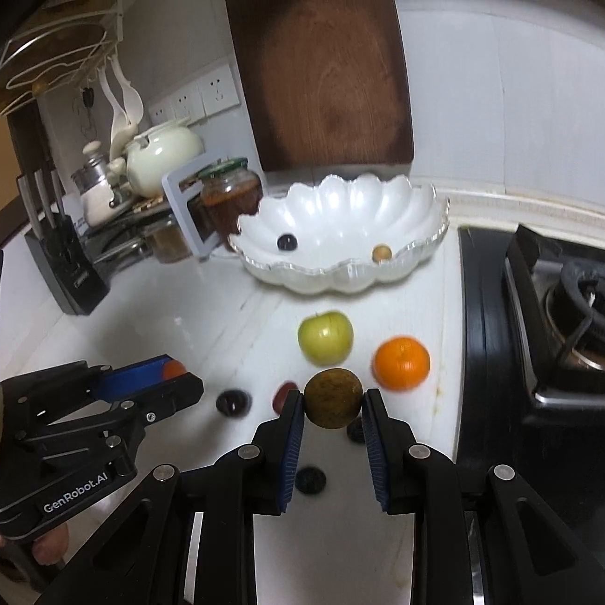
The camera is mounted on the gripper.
- Could you tell me whether the round brownish-green fruit would fit into a gap 1.1 centimetres wide? True or false?
- false
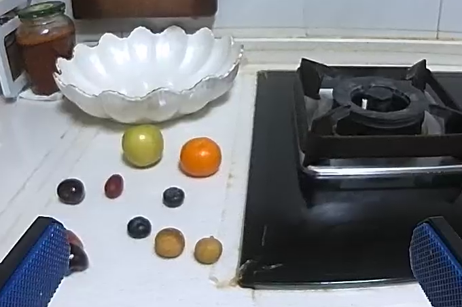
- Could you tell me whether the green apple would fit into a gap 6.7 centimetres wide? True or false?
- true
